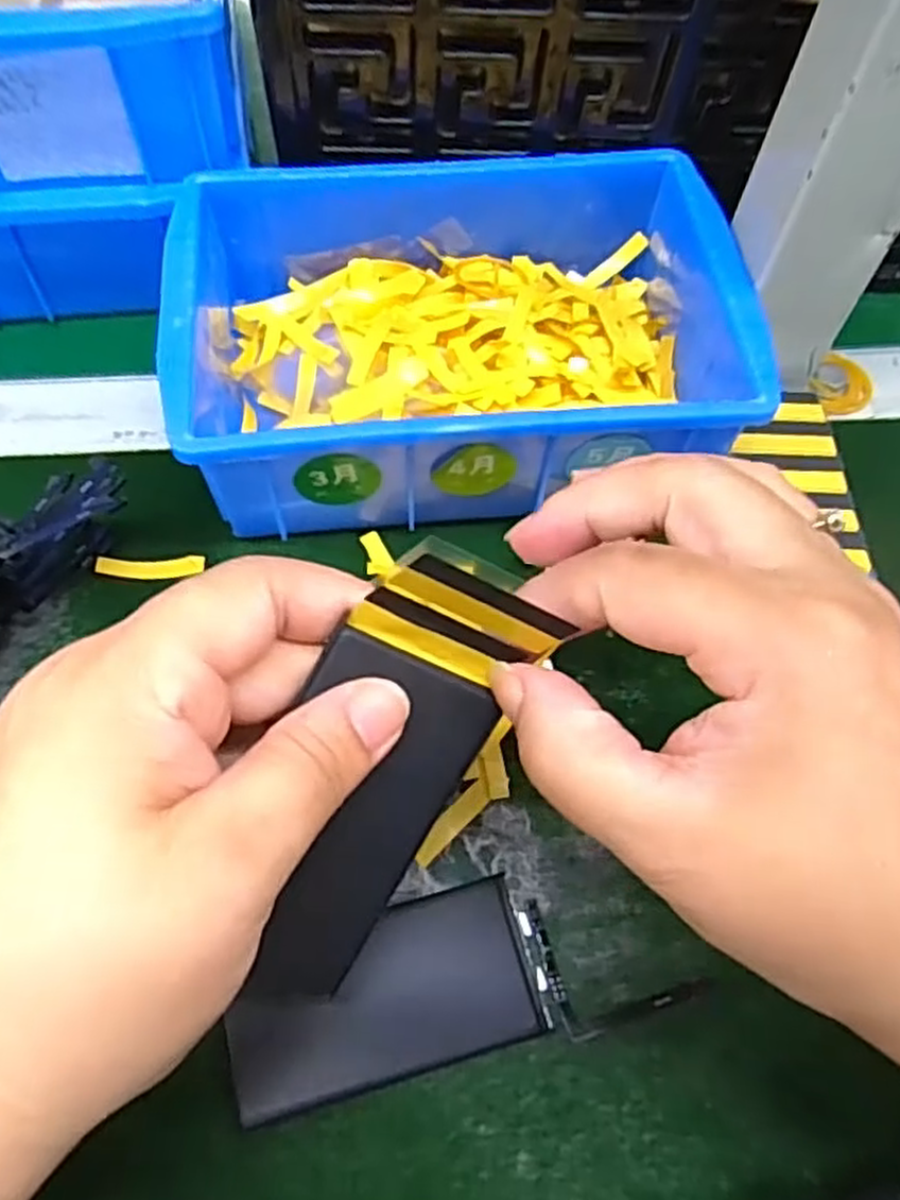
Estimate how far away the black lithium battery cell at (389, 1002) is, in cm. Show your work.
Edge pixels: (231, 1075), (547, 975)
Actual span ≈ 9.2 cm
Span in the image = √((547 − 231)² + (1075 − 975)²) = 331 px
Focal length ≈ 810 px
Distance from the camera = focal length × actual span / span in the image = 810 × 9.2 / 331 = 22.5 cm
